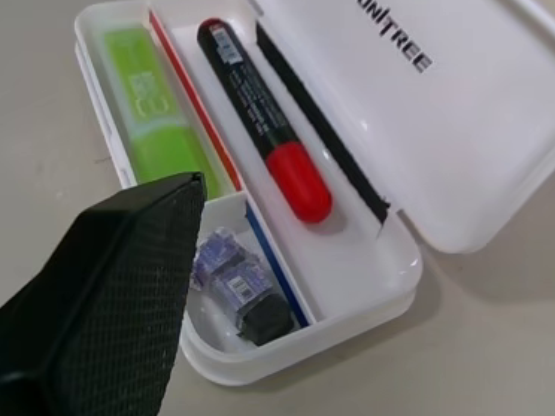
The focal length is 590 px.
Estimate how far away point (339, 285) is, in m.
0.21
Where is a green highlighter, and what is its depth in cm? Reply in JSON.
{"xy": [166, 146], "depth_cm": 23.4}
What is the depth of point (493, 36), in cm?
21.6
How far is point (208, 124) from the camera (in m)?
0.24
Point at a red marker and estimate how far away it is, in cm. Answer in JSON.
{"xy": [288, 163], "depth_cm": 23.3}
